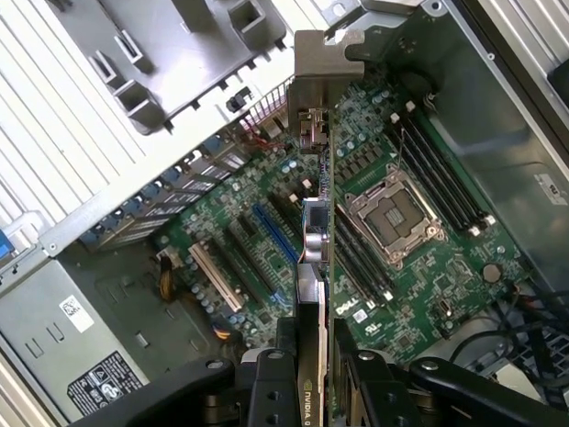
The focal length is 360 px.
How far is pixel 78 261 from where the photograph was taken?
27.7cm

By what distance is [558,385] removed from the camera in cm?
32.0

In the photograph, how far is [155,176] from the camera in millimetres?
253

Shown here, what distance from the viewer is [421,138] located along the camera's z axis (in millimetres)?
389

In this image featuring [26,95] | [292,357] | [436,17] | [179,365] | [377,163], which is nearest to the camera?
[292,357]

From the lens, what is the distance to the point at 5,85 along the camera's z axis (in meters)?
0.425

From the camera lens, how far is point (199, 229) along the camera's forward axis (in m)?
0.402

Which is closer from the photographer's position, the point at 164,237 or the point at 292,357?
the point at 292,357

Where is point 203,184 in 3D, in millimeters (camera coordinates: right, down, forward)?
(-78, -28, 351)

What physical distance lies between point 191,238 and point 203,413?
1.027ft

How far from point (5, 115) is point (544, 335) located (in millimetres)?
665

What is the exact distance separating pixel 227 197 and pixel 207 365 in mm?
300

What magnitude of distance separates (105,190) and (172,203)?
8.8 centimetres

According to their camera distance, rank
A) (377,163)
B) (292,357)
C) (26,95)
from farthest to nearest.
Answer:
(26,95), (377,163), (292,357)

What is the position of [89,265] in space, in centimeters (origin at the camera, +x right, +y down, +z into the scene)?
(-15.5, 4.2, 28.7)

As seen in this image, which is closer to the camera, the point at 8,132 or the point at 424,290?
the point at 424,290

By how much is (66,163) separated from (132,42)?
0.160 m

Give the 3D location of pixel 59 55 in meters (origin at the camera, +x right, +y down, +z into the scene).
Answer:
(-0.262, -0.184, 0.421)

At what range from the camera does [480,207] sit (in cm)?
38.7

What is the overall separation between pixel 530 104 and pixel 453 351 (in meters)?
0.282

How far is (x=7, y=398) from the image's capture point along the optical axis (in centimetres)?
42.8

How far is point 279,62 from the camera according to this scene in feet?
0.806

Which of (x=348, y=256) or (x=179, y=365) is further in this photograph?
(x=348, y=256)
